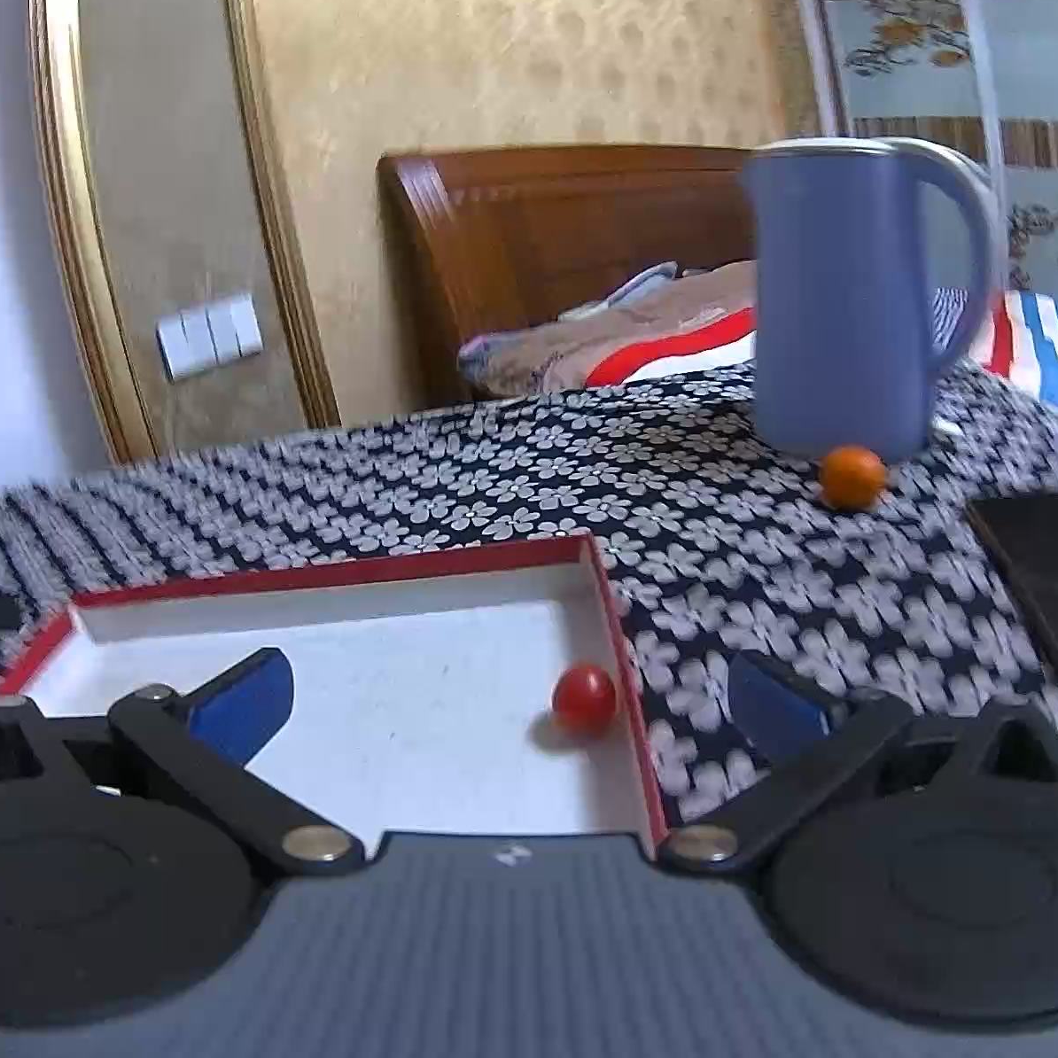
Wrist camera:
Q: If this photo were printed as a transparency, would the blue jug appear on the left or right when viewed face-down?
1) right
2) left
A: 2
Q: Looking from the camera, where would a wedge on the red fruit at (586, 701) stop it from drifting sideways into the blue jug, left or right?
1) right
2) left
A: 1
Q: If you spun the picture half a turn, which of the blue jug or the red fruit at (586, 701) would sit lower in the frame?
1) the blue jug
2) the red fruit
A: 1
Q: A robot ignoring depth compares the image sizes of the blue jug and the red fruit at (586, 701). Would it underestimate or overestimate the true size of the blue jug relative to the red fruit at (586, 701)?
1) overestimate
2) underestimate
A: 2
